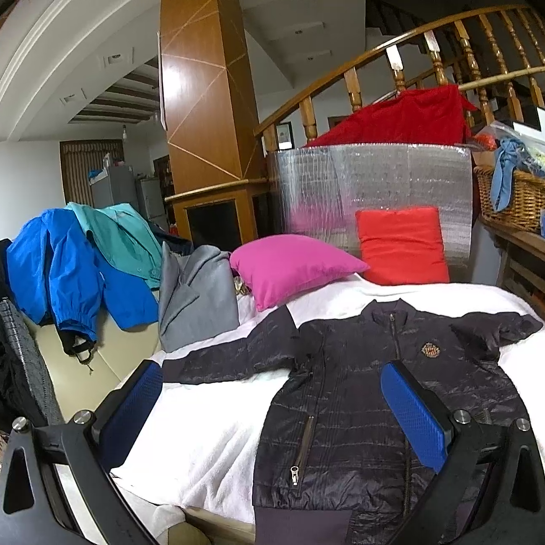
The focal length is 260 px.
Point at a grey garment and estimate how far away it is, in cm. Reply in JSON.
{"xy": [198, 303], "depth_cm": 81.6}
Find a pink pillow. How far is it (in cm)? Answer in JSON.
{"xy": [278, 266], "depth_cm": 77.5}
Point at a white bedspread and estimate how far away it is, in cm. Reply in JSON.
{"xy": [194, 451], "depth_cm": 39.0}
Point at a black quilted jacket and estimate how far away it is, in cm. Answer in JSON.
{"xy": [338, 473], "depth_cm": 28.5}
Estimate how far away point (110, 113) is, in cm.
290.5
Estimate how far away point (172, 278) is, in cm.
84.2
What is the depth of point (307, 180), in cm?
114.6
